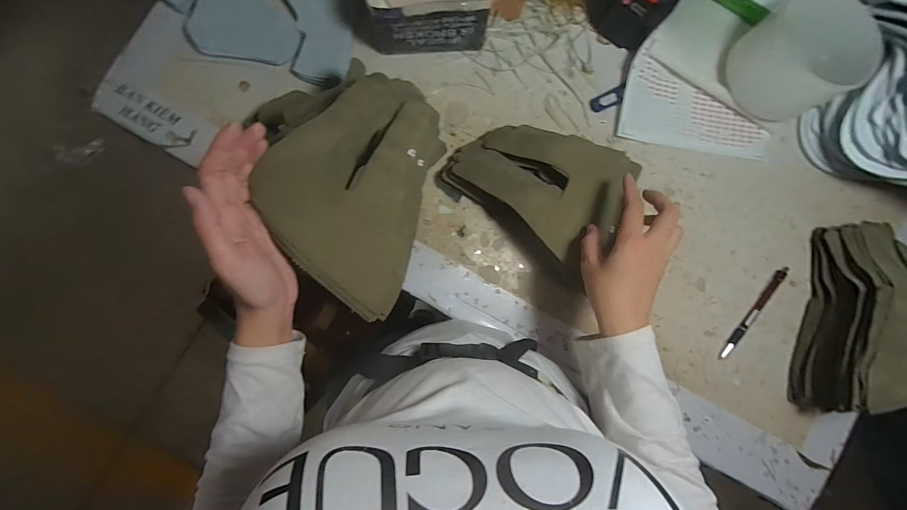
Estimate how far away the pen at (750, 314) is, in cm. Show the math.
Opposite edges: (785, 266), (720, 359)
Actual size across the view ~ 14.5 cm
Size in the image = sqrt((785 - 720)**2 + (359 - 266)**2) = 113 px
Focal length ~ 390 px
Distance from the camera = focal length * actual size / size in the image = 390 * 14.5 / 113 = 50.0 cm
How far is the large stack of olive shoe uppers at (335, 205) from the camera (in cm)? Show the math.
Opposite edges: (359, 60), (359, 316)
Actual size across the view ~ 22.4 cm
Size in the image = 316 - 60 = 256 px
Distance from the camera = focal length * actual size / size in the image = 390 * 22.4 / 256 = 34.1 cm
